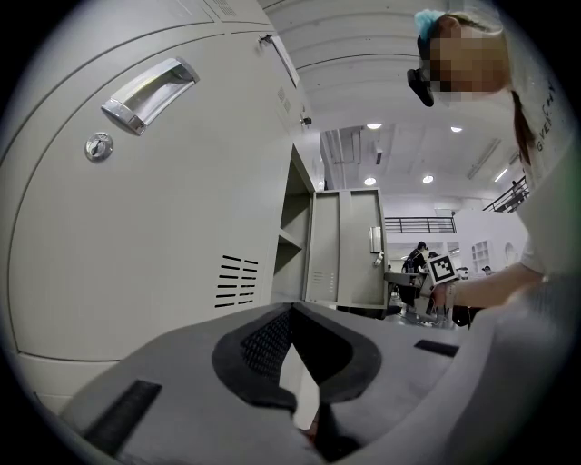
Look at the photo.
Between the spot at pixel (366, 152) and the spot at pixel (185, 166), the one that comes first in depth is the spot at pixel (185, 166).
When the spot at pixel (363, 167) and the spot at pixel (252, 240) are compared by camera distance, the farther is the spot at pixel (363, 167).
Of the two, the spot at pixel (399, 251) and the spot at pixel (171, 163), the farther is the spot at pixel (399, 251).
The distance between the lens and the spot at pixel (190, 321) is 10.4cm.
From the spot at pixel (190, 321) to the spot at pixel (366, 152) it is 584.7cm.
